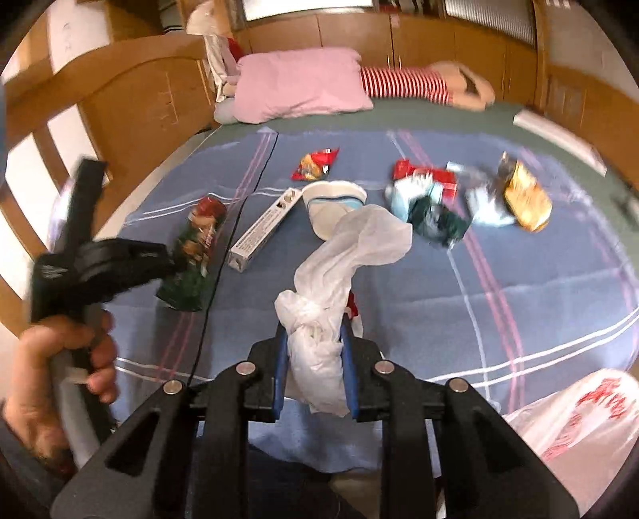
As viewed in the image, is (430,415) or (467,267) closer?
(430,415)

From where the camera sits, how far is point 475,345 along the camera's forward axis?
19.2cm

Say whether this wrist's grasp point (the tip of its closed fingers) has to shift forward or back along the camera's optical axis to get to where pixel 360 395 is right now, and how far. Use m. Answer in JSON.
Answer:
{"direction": "back", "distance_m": 0.060}

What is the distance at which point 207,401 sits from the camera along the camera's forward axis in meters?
0.066

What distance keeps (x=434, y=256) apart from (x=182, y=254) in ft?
0.954

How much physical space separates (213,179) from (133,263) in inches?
15.66

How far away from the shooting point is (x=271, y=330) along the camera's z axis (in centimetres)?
23.8

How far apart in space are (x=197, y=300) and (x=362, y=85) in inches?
38.16

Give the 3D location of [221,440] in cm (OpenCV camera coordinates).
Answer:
(-2.5, 4.7, 4.7)

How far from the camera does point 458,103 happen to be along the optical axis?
2.455 feet

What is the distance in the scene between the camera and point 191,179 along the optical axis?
508 millimetres

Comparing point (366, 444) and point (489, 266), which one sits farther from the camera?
point (489, 266)

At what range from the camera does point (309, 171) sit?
412 mm

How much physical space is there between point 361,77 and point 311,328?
1081mm

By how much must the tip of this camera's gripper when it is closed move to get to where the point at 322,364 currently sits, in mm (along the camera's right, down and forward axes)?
(1, 9, -29)

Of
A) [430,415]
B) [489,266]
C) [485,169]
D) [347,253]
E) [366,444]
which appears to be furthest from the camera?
[485,169]

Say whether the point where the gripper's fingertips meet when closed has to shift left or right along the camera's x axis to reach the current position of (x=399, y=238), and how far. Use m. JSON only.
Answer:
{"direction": "right", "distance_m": 0.042}

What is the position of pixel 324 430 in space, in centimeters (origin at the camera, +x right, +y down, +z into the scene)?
(0.7, 14.3, 16.8)

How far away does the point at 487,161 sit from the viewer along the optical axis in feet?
1.377

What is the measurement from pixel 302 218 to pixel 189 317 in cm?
20.4

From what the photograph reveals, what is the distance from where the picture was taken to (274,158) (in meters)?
0.513

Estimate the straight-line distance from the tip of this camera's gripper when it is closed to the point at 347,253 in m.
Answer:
0.043

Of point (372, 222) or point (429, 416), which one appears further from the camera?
point (372, 222)

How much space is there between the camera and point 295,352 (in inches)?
4.06

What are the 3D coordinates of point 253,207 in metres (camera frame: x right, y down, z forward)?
(-0.103, -0.083, 0.384)

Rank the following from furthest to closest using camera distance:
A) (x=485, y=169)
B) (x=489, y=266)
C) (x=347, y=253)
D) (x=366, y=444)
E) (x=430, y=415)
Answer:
(x=485, y=169) > (x=489, y=266) > (x=366, y=444) > (x=347, y=253) > (x=430, y=415)

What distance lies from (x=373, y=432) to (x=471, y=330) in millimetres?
136
